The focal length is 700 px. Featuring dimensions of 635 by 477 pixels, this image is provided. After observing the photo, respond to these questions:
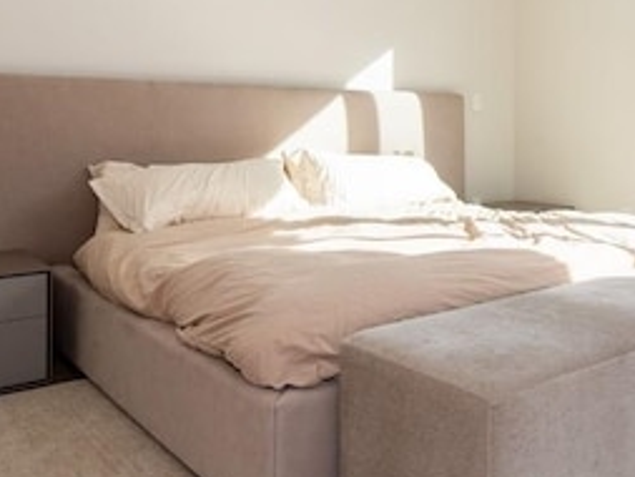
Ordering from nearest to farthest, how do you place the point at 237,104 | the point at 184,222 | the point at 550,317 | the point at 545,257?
the point at 550,317 < the point at 545,257 < the point at 184,222 < the point at 237,104

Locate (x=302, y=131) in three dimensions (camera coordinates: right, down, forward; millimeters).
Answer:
(-64, -599, 3954)

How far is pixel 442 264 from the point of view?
219 cm

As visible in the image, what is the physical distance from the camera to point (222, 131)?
147 inches

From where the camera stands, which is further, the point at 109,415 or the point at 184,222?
the point at 184,222

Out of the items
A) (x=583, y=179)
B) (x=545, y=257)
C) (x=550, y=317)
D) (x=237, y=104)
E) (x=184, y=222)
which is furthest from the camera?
(x=583, y=179)

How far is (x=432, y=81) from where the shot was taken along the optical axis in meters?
4.58

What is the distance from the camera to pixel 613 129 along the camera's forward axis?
4.20 meters

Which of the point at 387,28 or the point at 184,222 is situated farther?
the point at 387,28

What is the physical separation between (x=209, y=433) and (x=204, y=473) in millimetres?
131

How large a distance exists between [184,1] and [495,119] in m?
2.34

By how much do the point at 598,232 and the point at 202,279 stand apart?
1.54 m

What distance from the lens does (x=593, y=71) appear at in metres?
4.30

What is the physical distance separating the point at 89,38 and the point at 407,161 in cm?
166

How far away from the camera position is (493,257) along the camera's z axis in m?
2.29

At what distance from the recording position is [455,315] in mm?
1872

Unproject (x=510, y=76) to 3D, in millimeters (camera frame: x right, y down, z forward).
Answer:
(1424, -1189, 4936)

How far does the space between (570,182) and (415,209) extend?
159 centimetres

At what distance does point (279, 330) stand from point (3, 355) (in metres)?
1.48

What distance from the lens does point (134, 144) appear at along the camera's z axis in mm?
3548

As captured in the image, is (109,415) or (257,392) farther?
(109,415)

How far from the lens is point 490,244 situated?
8.27 ft

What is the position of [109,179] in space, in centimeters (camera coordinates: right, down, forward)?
(-85, -28, 328)
